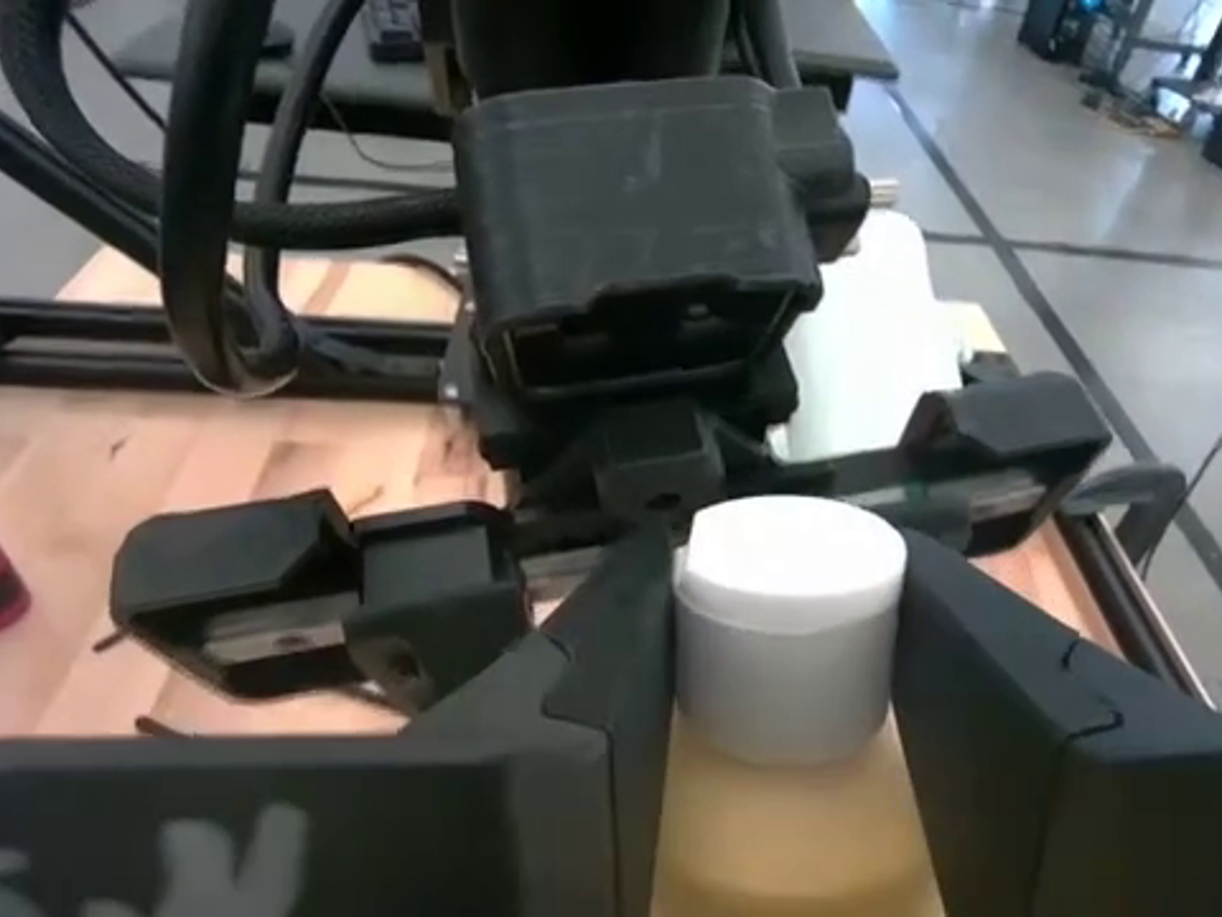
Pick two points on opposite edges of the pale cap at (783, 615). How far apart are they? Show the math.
Physical size ≈ 3.2 cm
Edge pixels: (766, 764), (798, 498)
Apparent size = √((798 − 766)² + (764 − 498)²) = 268 px
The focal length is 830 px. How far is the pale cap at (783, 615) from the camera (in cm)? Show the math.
Distance from the camera = focal length × physical size ÷ apparent size = 830 × 3.2 ÷ 268 = 9.9 cm
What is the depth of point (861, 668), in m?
0.09
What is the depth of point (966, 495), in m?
0.17
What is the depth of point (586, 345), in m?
0.13
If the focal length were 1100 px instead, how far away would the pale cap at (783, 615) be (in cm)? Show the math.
Distance from the camera = focal length × physical size ÷ apparent size = 1100 × 3.2 ÷ 268 = 13.1 cm
